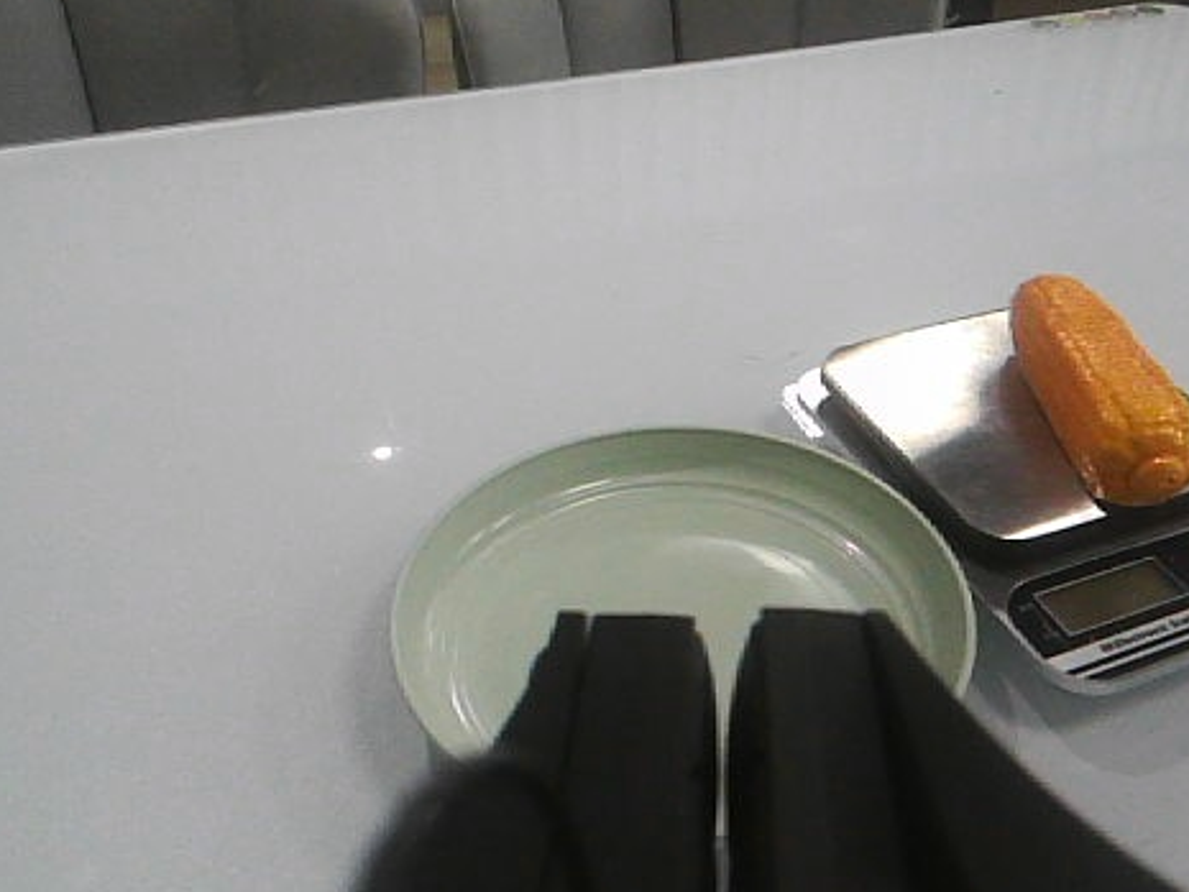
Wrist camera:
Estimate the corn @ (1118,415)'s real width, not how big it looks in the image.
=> 0.045 metres
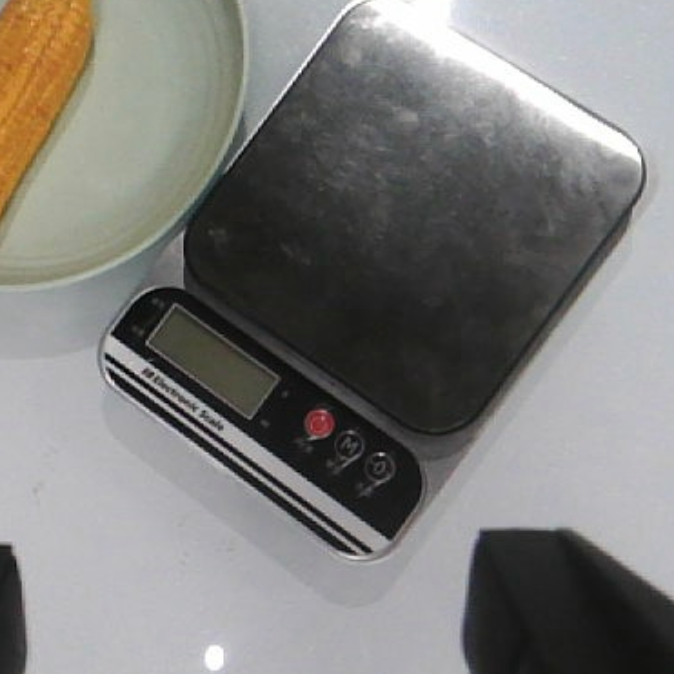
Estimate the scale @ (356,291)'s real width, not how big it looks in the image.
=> 0.137 metres
